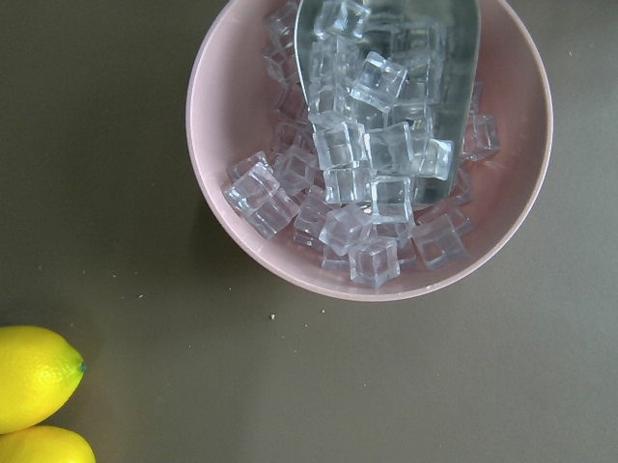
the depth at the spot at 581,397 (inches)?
The spot at 581,397 is at a depth of 13 inches.
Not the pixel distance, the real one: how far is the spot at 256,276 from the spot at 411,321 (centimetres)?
The distance from the spot at 256,276 to the spot at 411,321 is 12 centimetres.
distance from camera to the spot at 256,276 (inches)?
The spot at 256,276 appears at a camera distance of 13 inches.
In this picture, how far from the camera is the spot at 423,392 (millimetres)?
The spot at 423,392 sits 330 millimetres from the camera.
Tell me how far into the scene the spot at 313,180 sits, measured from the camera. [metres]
The spot at 313,180 has a depth from the camera of 0.28 metres.
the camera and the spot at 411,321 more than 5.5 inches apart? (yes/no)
yes
